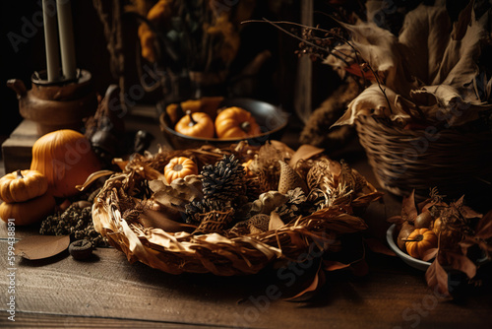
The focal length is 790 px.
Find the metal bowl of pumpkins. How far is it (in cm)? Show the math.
Location: (221, 122)
Edge pixels: (159, 124), (286, 120)
Apparent size = √((286 − 159)² + (124 − 120)²) = 127 px
Real size ≈ 21.3 cm
Distance from the camera = focal length × real size ÷ apparent size = 790 × 21.3 ÷ 127 = 132.5 cm
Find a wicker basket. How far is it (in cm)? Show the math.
Location: (216, 242)
Edge pixels: (94, 227), (364, 229)
Apparent size = √((364 − 94)² + (229 − 227)²) = 270 px
Real size ≈ 33.5 cm
Distance from the camera = focal length × real size ÷ apparent size = 790 × 33.5 ÷ 270 = 98.0 cm
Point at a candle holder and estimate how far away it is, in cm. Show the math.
Location: (56, 100)
Edge pixels: (19, 100), (96, 101)
Apparent size = √((96 − 19)² + (101 − 100)²) = 77 px
Real size ≈ 12.1 cm
Distance from the camera = focal length × real size ÷ apparent size = 790 × 12.1 ÷ 77 = 124.1 cm
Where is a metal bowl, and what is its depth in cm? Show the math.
Location: (254, 106)
Edge pixels: (164, 136), (287, 116)
Apparent size = √((287 − 164)² + (136 − 116)²) = 125 px
Real size ≈ 21.2 cm
Distance from the camera = focal length × real size ÷ apparent size = 790 × 21.2 ÷ 125 = 134.0 cm
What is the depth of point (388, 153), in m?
1.14
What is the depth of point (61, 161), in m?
1.18
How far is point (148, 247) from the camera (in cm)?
98.7
